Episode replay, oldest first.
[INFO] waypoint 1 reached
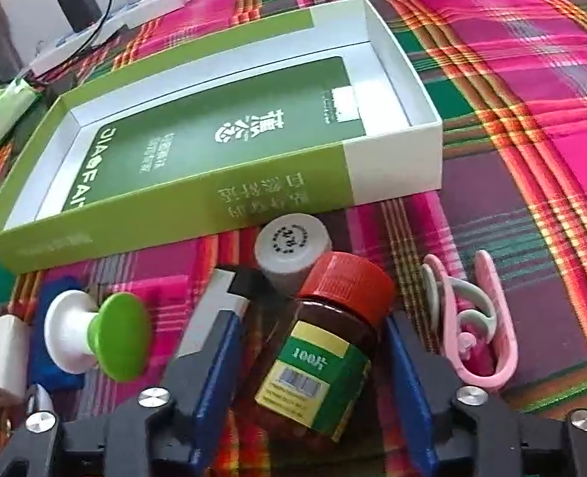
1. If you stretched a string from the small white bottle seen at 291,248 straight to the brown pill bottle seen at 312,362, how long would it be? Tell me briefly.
They're about 1.8 in apart.
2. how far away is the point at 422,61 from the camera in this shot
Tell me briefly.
8.3 in or so.
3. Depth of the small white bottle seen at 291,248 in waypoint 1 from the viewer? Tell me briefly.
Close to 5.3 in.
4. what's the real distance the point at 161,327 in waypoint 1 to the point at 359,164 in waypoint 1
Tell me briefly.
~3.9 in
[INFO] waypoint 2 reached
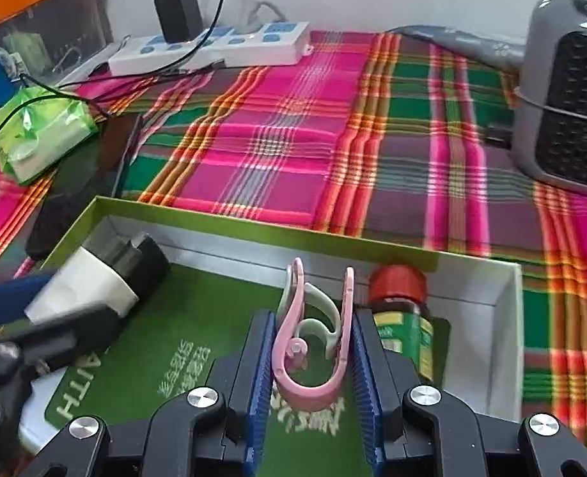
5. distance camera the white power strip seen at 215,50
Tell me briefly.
That's 15.2 in.
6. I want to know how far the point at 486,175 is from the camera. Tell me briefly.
About 9.3 in from the camera.
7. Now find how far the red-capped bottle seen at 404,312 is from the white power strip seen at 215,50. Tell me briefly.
It comes to 14.0 in.
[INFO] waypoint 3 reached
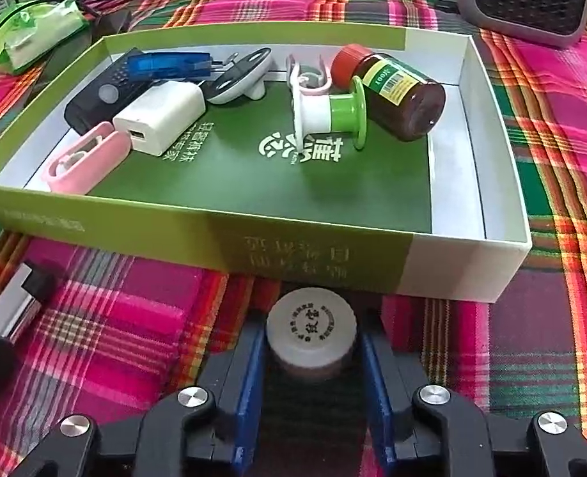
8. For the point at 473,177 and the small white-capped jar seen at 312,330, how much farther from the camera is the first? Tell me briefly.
Depth difference is 2.0 in.
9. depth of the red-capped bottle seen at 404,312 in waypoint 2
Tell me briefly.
I'd say 5.9 in.
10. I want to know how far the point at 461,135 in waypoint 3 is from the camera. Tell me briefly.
About 7.0 in.
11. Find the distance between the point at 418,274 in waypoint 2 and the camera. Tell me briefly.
It's roughly 6.5 in from the lens.
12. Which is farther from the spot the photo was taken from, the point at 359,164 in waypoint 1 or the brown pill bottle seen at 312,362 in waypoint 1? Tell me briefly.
The point at 359,164 in waypoint 1 is deeper.
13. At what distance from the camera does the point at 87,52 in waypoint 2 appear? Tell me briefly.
Maybe 20.6 in.
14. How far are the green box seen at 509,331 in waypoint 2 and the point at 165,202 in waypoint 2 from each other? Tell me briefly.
Roughly 8.7 in.
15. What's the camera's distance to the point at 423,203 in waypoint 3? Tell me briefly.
Close to 6.1 in.
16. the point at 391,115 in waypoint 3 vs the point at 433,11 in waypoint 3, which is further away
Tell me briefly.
I'd go with the point at 433,11 in waypoint 3.
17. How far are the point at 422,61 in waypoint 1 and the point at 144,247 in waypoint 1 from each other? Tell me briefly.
It's about 7.4 in.
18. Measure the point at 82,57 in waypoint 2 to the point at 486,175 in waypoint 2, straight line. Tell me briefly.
Looks like 23.6 in.
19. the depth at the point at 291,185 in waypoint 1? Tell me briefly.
Maybe 5.8 in.
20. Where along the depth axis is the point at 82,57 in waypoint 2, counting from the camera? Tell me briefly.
It's 20.4 in away.
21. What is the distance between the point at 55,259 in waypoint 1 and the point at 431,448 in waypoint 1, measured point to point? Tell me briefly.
roughly 7.5 in
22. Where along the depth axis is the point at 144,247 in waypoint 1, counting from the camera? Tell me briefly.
It's 6.8 in away.
